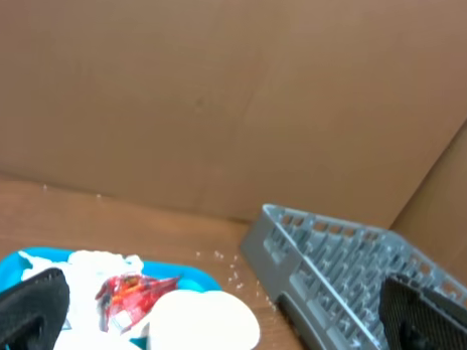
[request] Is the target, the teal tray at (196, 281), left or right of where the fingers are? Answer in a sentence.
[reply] I'm going with left.
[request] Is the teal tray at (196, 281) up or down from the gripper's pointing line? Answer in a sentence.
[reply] Go down.
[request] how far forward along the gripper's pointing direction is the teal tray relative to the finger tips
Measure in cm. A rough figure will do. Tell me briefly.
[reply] 32 cm from the fingertips.
